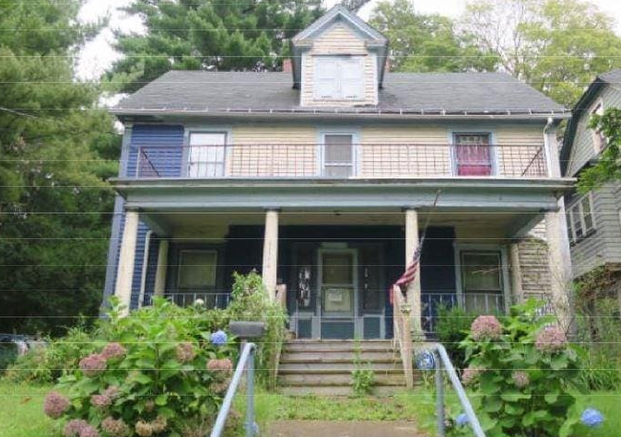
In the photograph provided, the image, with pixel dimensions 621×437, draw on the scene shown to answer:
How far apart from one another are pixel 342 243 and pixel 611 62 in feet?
18.2

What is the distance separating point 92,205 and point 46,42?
5.92 metres

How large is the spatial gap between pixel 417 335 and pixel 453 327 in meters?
0.73

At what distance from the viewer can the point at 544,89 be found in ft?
27.2

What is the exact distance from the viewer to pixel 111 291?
331 inches

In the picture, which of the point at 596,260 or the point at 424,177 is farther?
the point at 596,260

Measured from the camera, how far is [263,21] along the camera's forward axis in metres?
7.27

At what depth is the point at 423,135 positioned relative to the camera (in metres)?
9.03

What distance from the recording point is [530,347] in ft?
9.21

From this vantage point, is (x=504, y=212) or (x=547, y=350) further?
(x=504, y=212)

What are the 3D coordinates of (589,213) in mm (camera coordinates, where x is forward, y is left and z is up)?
(10364, -5216, 86)

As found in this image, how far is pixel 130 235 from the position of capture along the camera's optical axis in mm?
7579

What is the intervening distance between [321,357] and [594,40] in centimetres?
405

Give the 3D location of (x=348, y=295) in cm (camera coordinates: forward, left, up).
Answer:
(892, -61, -124)

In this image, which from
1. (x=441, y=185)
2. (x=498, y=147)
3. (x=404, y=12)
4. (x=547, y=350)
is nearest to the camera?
(x=547, y=350)

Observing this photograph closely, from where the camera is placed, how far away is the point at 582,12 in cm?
357

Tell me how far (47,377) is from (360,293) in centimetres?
467

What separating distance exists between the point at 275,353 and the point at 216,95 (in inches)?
215

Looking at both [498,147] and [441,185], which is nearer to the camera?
[441,185]

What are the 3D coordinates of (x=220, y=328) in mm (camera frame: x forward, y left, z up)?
(5490, 887, -1091)

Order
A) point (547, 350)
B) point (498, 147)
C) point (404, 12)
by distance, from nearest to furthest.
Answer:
point (547, 350), point (404, 12), point (498, 147)

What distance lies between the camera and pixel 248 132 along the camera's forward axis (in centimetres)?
906

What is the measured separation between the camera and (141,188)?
764 cm
